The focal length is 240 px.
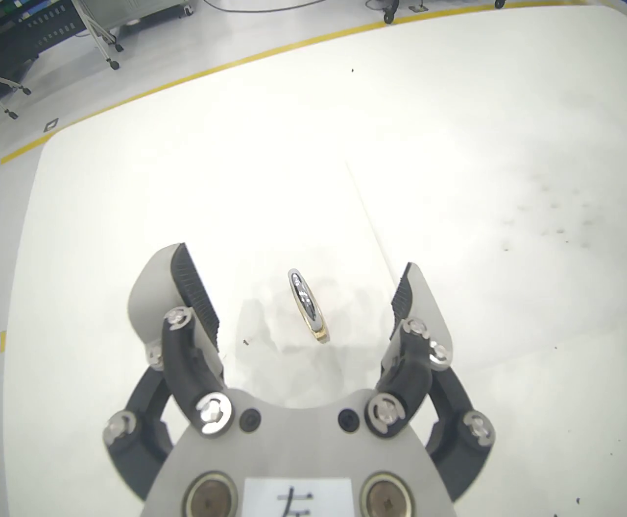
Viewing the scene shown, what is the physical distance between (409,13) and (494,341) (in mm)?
2440

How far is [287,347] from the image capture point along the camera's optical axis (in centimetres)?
17.1

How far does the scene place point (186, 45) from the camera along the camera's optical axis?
70.48 inches

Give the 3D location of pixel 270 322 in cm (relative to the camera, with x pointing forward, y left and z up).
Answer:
(17.8, 2.6, -4.8)

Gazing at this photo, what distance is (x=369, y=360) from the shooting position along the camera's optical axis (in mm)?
163

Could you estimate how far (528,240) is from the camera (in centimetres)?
17.8

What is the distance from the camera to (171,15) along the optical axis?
6.870 feet

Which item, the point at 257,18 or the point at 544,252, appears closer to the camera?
the point at 544,252

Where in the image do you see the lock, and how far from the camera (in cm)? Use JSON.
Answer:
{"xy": [307, 305], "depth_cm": 15.7}

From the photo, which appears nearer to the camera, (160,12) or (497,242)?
(497,242)

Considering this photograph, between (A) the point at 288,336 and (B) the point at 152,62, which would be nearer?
(A) the point at 288,336

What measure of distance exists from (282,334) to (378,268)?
0.294 ft

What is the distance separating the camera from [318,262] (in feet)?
0.625

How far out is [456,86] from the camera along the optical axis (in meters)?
0.246

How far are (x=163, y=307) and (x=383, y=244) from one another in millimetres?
163

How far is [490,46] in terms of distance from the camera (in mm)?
270

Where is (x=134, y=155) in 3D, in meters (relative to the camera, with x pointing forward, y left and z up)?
(0.255, 0.192, 0.117)

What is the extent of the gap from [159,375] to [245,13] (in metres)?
2.907
